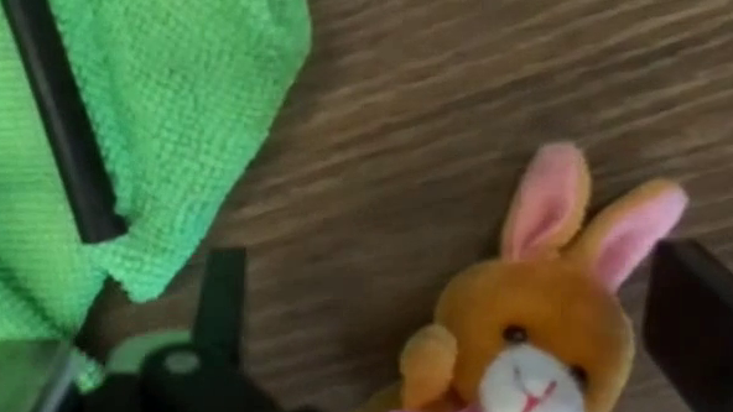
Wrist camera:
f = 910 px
- From the camera, how far is the point at <507, 35>?
- approximately 19.0cm
- Please tell me the depth of the point at <515, 168> as seen from the camera.
- approximately 19.6cm
- Guess how far the point at <351, 20> is from the lens.
- approximately 19.0cm
- Can you tell if the point at <92, 55> is more than 9cm away from the camera?
- yes
- How much distance separates the camera from the point at <320, 47>?
- approximately 19.1cm
- Tell me how far into the scene the point at <264, 224> sits, measured from the camera.
- approximately 20.0cm
